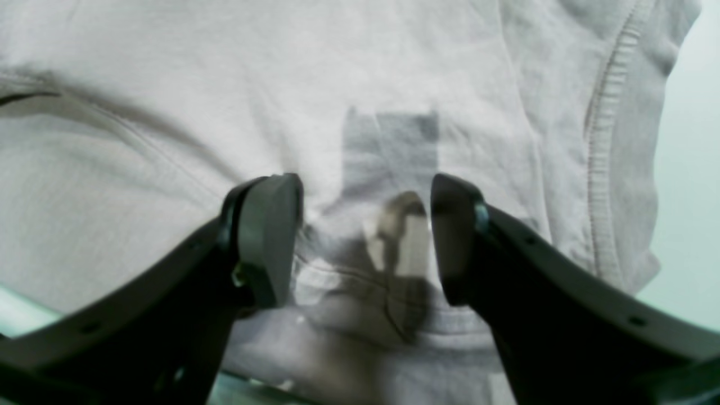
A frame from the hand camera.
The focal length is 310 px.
Estimate the real-world distance between the spot at pixel column 508, row 226 and the spot at pixel column 284, row 127. Measure in mm. Leave out the unit.
103

Quick check: how far is the spot at pixel column 498, row 167 from the spot at pixel column 485, row 145 in mm? Leave out the unit.
13

The spot at pixel column 498, row 167 — depth in mm? Leave out the unit.
148

I wonder if the spot at pixel column 388, row 103 is further away from the camera than the spot at pixel column 178, row 266. (yes/no)
yes

